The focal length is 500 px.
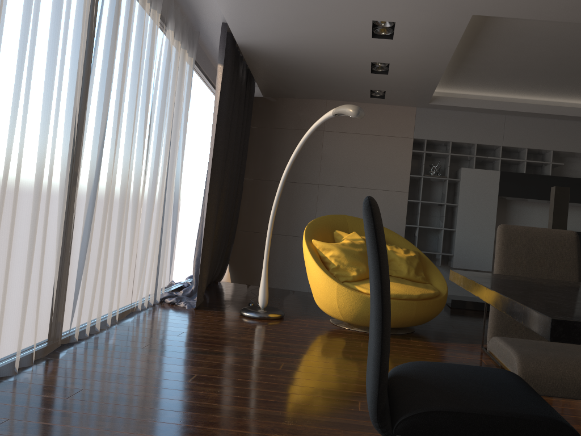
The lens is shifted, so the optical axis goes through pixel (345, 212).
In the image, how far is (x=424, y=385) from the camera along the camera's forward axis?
1328 mm

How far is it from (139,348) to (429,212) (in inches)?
174

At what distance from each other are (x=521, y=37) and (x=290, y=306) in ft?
11.1

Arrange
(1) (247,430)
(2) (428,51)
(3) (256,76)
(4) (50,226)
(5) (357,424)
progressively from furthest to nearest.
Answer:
(3) (256,76) → (2) (428,51) → (4) (50,226) → (5) (357,424) → (1) (247,430)

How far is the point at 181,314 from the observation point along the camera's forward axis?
427 centimetres

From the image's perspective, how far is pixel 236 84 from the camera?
5.48 meters

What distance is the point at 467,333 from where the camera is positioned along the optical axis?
466 centimetres

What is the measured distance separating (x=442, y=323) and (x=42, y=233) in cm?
372

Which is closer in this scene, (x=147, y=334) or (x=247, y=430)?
(x=247, y=430)

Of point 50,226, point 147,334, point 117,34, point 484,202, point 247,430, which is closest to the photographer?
point 247,430

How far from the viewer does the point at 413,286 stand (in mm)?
4427

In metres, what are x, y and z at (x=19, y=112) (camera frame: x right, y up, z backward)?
(-1.51, 0.47, -2.32)

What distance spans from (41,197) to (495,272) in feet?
7.53

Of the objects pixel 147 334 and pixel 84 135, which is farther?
pixel 147 334

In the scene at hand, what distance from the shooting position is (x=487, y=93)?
6.18 metres

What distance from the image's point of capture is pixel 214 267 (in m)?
5.57

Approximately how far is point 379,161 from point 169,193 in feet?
9.10

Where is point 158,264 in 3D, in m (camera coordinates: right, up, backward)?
(-1.73, -0.48, -4.60)

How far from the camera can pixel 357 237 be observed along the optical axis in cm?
474

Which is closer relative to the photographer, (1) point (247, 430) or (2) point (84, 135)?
(1) point (247, 430)

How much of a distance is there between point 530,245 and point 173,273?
4.13m

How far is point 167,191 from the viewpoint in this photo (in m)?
4.63

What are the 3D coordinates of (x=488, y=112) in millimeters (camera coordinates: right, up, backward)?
(1809, 1277, -6318)
